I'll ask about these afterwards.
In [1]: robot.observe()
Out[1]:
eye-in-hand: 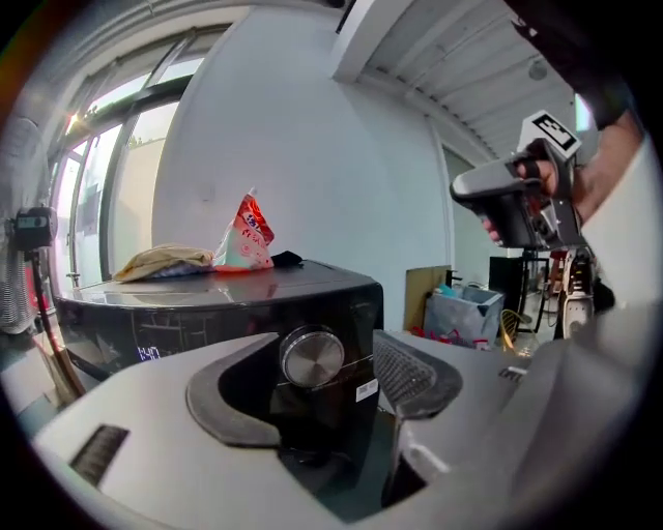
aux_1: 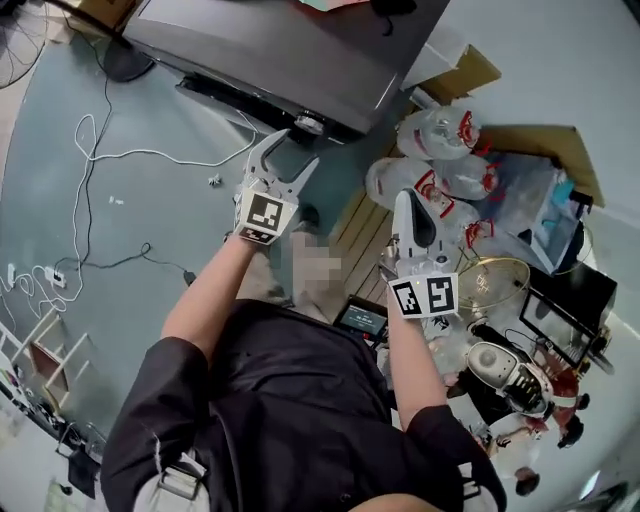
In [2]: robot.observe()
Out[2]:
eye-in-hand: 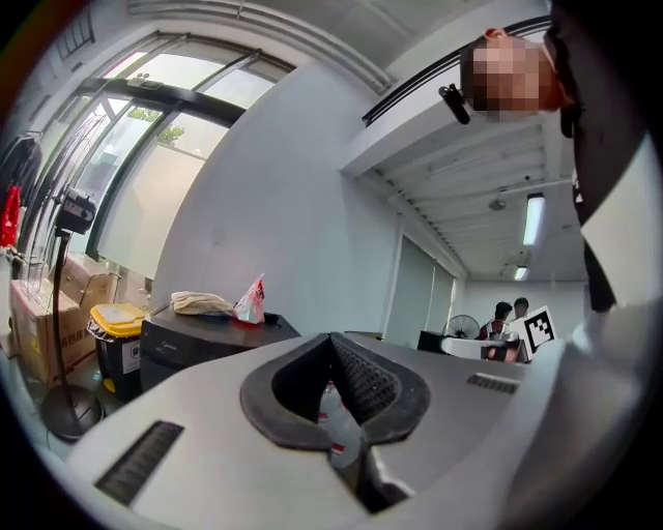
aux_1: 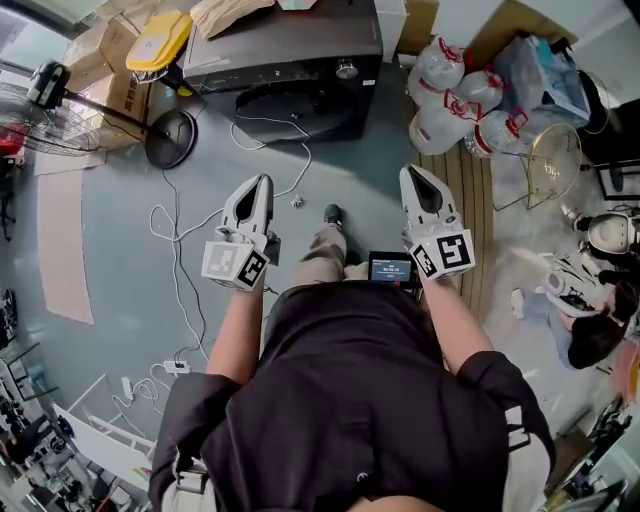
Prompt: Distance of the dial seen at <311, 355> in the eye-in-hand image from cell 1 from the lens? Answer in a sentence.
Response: The depth at the dial seen at <311, 355> in the eye-in-hand image from cell 1 is 13.4 cm.

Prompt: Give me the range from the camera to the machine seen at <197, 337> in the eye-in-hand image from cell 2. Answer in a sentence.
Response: Relative to the camera, the machine seen at <197, 337> in the eye-in-hand image from cell 2 sits at a depth of 35.5 cm.

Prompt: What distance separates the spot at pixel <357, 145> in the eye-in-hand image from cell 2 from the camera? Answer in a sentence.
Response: The picture puts the spot at pixel <357, 145> in the eye-in-hand image from cell 2 at a depth of 138.0 cm.

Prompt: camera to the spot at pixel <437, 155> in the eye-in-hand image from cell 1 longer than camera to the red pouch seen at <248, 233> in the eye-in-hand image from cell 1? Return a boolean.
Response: true

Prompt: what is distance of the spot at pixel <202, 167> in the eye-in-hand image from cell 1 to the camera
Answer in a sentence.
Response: From the lens, the spot at pixel <202, 167> in the eye-in-hand image from cell 1 is about 67.1 cm away.

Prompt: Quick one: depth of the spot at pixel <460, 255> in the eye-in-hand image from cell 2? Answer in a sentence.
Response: The picture puts the spot at pixel <460, 255> in the eye-in-hand image from cell 2 at a depth of 314.8 cm.

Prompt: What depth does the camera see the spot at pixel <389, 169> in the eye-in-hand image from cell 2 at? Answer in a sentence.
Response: Along the camera's viewing axis, the spot at pixel <389, 169> in the eye-in-hand image from cell 2 is 163.5 cm out.

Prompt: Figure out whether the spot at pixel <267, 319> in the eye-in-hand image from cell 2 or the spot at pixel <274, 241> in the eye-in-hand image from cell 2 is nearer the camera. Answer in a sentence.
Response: Comparing the spot at pixel <274, 241> in the eye-in-hand image from cell 2 and the spot at pixel <267, 319> in the eye-in-hand image from cell 2, the smaller distance from the camera belongs to the spot at pixel <267, 319> in the eye-in-hand image from cell 2.

